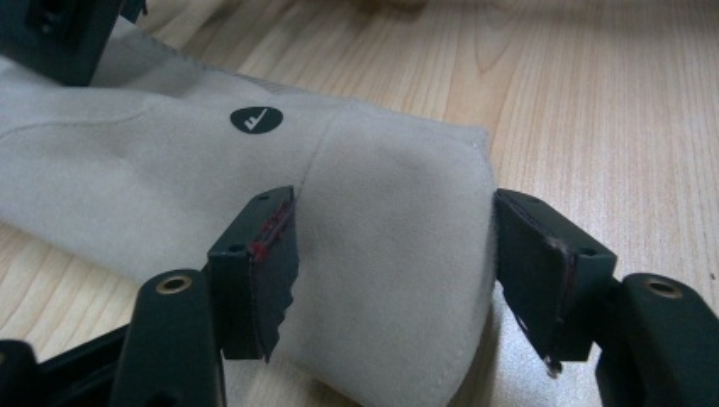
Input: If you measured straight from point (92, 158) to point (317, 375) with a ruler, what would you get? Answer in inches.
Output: 4
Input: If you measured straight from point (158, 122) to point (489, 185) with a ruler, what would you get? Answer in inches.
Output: 4
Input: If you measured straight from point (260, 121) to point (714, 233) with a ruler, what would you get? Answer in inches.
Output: 6
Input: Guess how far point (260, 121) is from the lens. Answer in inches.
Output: 4
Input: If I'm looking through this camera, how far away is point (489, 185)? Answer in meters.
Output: 0.10
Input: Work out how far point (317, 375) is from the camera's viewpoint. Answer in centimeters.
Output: 9
